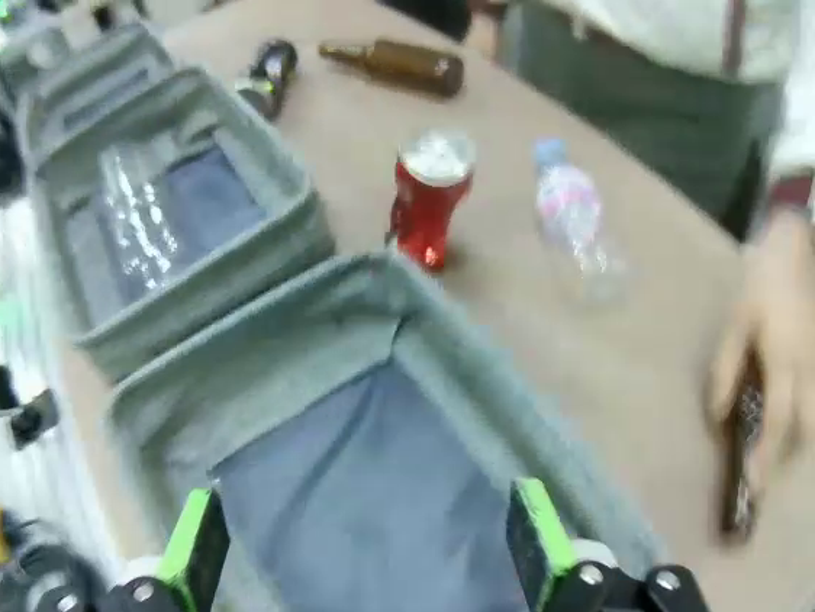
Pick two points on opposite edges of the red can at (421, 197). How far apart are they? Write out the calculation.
True size ≈ 4.2 cm
Endpoints: (397, 193), (457, 203)
Size in the image = sqrt((457 - 397)^2 + (203 - 193)^2) = 61 px
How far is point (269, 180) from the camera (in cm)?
46.4
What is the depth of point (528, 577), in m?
0.11
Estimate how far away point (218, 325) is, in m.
0.32
